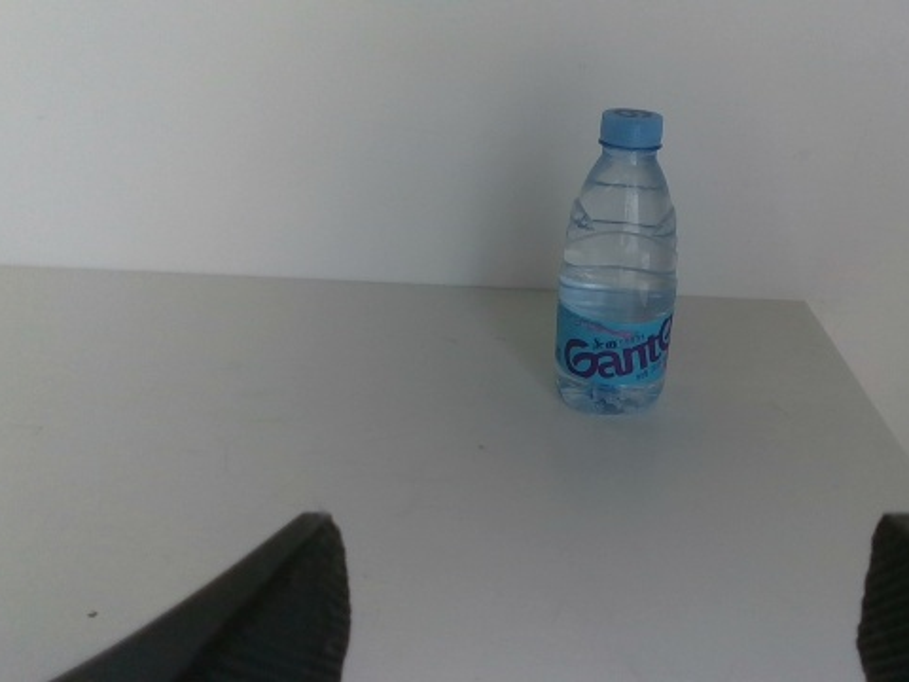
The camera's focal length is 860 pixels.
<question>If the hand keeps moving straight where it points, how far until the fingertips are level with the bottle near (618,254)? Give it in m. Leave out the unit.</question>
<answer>0.357</answer>
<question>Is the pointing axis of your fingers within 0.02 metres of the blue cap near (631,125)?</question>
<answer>No.</answer>
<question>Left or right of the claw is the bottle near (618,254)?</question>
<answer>right</answer>
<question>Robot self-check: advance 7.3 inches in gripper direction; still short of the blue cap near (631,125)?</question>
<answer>Yes.</answer>
